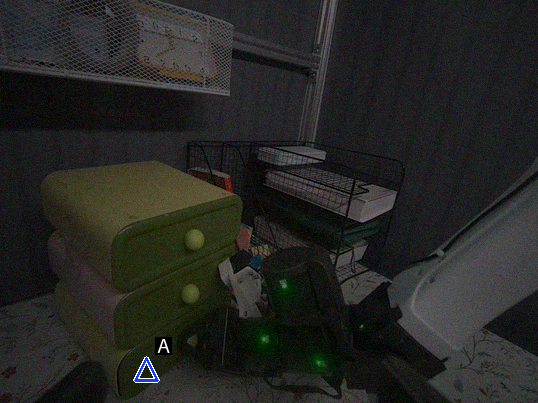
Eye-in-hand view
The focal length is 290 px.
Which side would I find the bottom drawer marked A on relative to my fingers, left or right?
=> Left.
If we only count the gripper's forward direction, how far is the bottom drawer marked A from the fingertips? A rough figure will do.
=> 18 centimeters.
